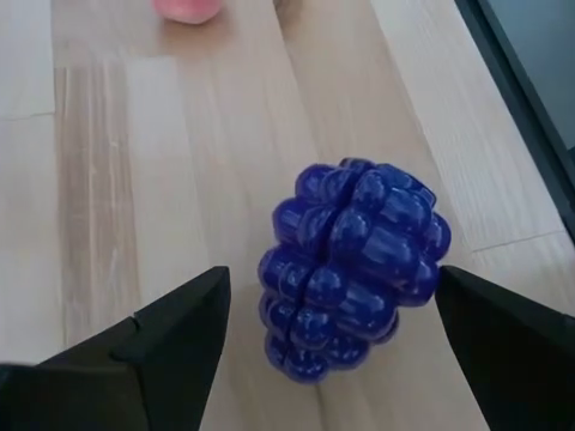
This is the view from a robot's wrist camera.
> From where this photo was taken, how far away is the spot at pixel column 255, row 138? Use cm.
As far as I can tell, the spot at pixel column 255, row 138 is 15.3 cm from the camera.
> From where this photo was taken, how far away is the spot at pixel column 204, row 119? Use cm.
As far as I can tell, the spot at pixel column 204, row 119 is 15.4 cm from the camera.
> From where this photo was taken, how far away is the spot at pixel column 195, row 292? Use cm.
As far as I can tell, the spot at pixel column 195, row 292 is 8.7 cm from the camera.
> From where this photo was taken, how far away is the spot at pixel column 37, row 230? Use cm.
As far as I can tell, the spot at pixel column 37, row 230 is 13.2 cm from the camera.
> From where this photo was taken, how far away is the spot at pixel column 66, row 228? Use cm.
As far as I can tell, the spot at pixel column 66, row 228 is 13.3 cm from the camera.
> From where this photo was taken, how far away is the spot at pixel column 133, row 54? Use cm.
As far as I can tell, the spot at pixel column 133, row 54 is 16.3 cm from the camera.
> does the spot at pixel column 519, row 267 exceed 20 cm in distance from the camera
No
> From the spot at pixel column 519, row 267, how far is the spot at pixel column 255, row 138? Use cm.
The distance separating the spot at pixel column 519, row 267 and the spot at pixel column 255, row 138 is roughly 11.2 cm.
